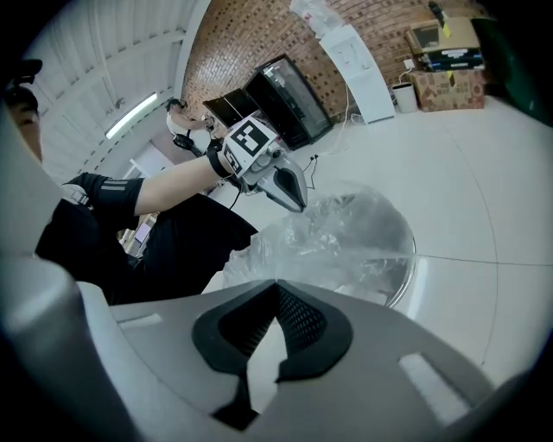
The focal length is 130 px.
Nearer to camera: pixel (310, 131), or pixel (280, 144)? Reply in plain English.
Between pixel (280, 144) and pixel (310, 131), the nearer to the camera turns out to be pixel (310, 131).
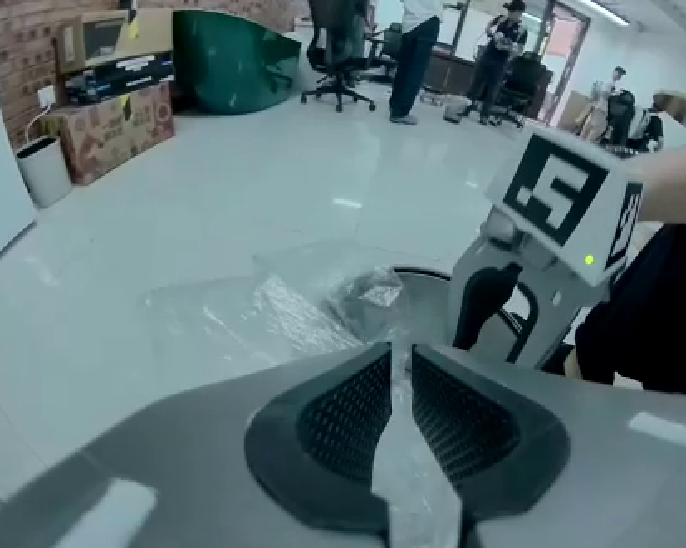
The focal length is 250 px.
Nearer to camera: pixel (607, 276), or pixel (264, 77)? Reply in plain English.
Between pixel (264, 77) and pixel (607, 276), the nearer to the camera turns out to be pixel (607, 276).
